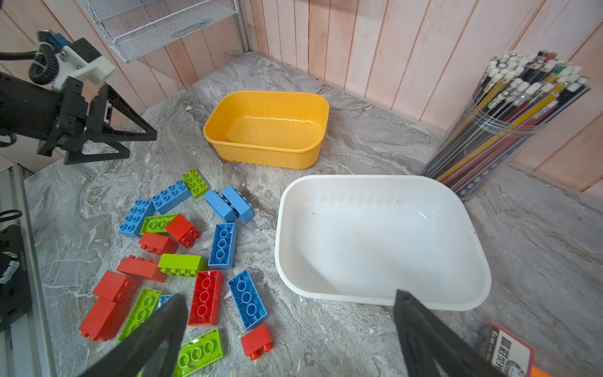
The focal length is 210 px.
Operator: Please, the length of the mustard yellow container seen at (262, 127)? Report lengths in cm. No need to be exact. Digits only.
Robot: 25
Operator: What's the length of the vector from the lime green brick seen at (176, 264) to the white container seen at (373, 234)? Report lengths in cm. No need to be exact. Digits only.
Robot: 30
